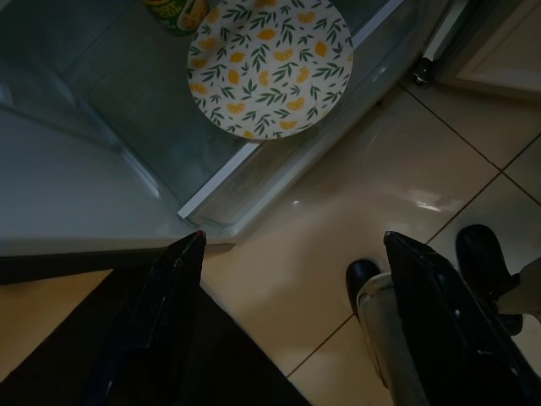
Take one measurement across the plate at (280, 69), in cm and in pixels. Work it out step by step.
Real size: about 13.2 cm
Edge pixels: (188, 69), (351, 69)
Size in the image = 351 - 188 = 163 px
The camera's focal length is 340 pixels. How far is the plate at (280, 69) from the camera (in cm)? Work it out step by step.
Distance from the camera = focal length * real size / size in the image = 340 * 13.2 / 163 = 27.5 cm
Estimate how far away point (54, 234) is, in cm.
13.5
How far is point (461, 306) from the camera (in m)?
0.071
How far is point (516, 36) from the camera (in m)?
0.326
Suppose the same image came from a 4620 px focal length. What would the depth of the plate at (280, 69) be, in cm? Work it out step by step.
Distance from the camera = focal length * real size / size in the image = 4620 * 13.2 / 163 = 374.1 cm
